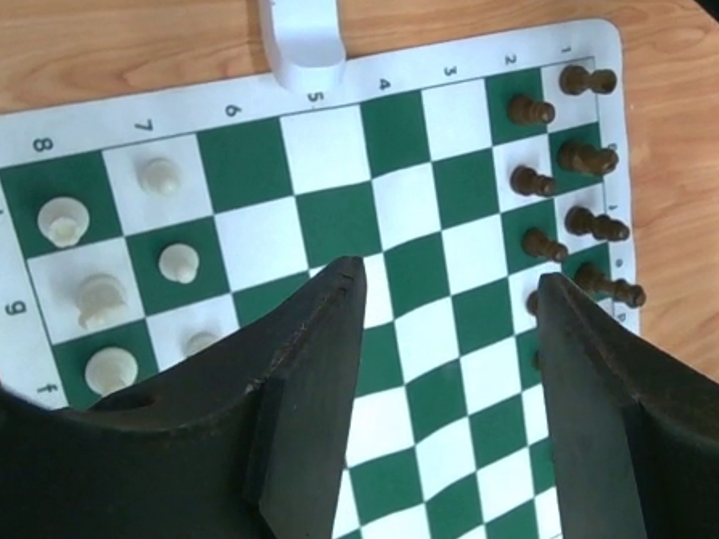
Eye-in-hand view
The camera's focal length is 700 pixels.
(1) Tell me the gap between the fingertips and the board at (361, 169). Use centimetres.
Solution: The fingertips are 19.2 centimetres from the board.
